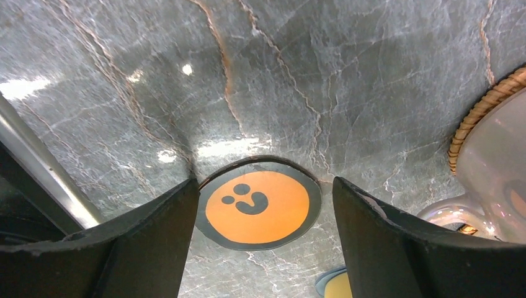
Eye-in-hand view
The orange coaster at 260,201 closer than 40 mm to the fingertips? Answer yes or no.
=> yes
